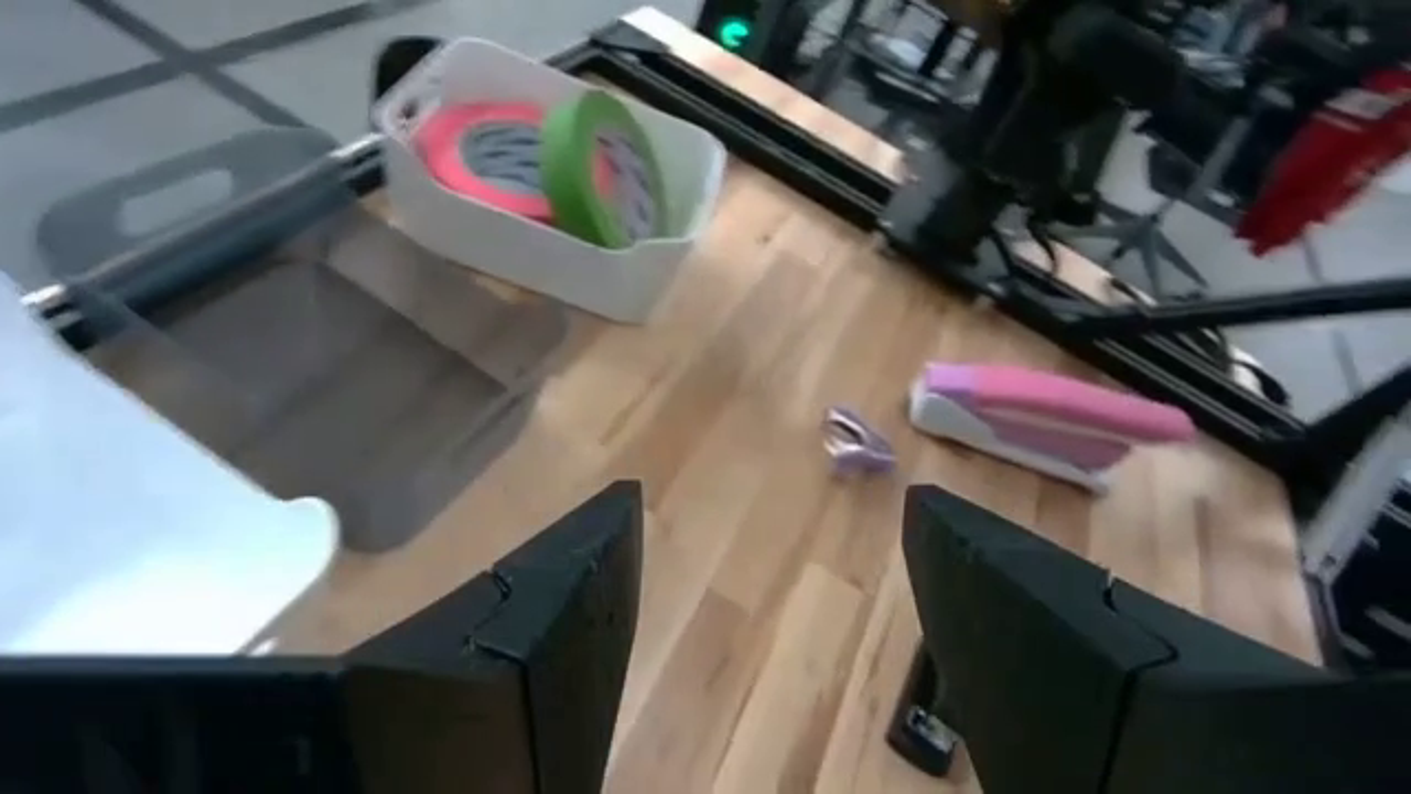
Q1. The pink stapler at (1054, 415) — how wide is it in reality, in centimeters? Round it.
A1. 7 cm

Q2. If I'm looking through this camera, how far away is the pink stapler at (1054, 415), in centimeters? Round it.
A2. 49 cm

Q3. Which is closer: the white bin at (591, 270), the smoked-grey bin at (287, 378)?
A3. the smoked-grey bin

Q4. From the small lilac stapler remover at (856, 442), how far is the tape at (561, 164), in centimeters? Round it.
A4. 25 cm

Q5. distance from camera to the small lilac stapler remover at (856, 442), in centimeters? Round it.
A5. 47 cm

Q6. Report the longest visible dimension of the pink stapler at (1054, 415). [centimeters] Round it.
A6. 16 cm

